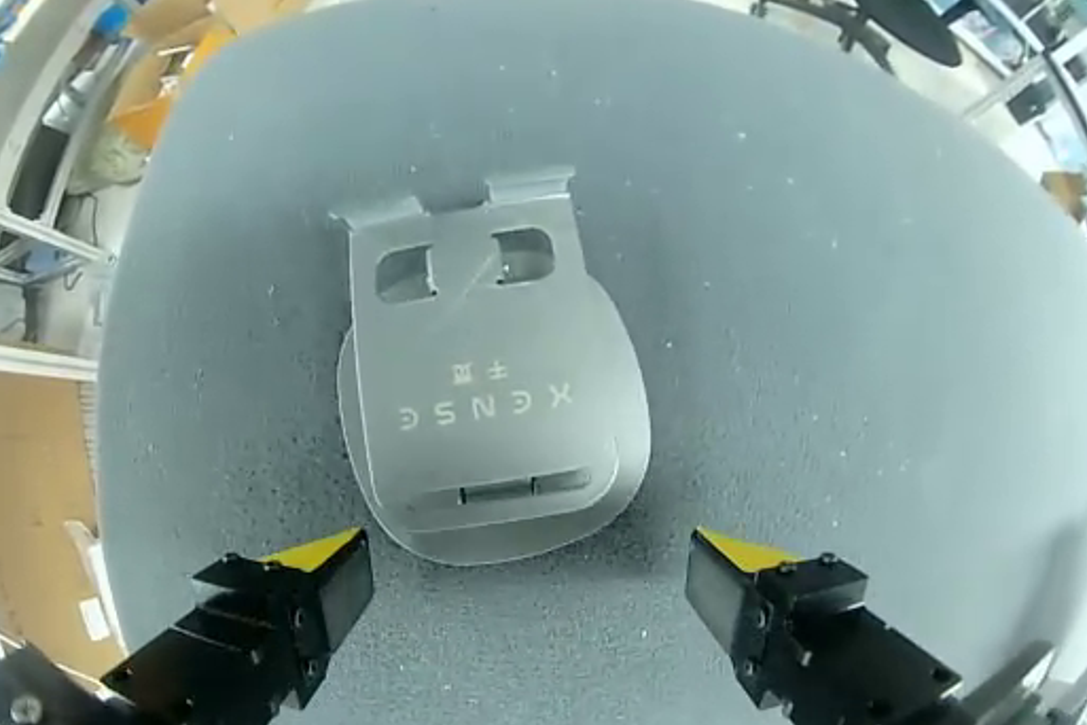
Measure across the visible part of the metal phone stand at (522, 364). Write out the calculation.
Physical size ≈ 8.5 cm
Edge pixels: (341, 402), (629, 343)
Size in pixels = √((629 − 341)² + (402 − 343)²) = 294 px
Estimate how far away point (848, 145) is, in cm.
13.3
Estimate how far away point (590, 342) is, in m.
0.10
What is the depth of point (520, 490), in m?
0.10
